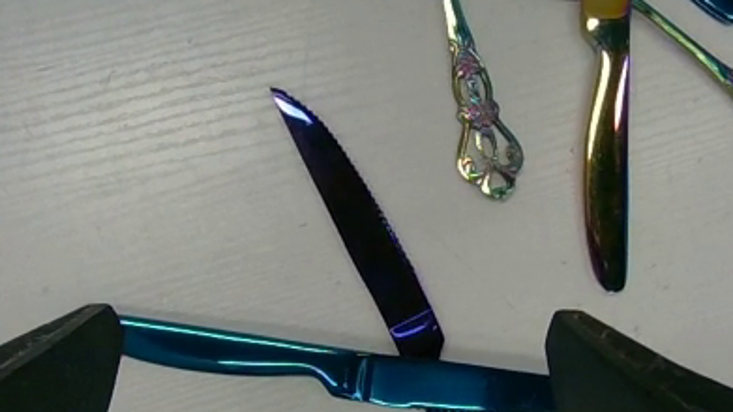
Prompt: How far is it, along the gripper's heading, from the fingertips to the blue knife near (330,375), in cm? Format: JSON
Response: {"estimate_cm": 5.6}

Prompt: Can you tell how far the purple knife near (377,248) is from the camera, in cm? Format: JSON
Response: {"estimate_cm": 28.3}

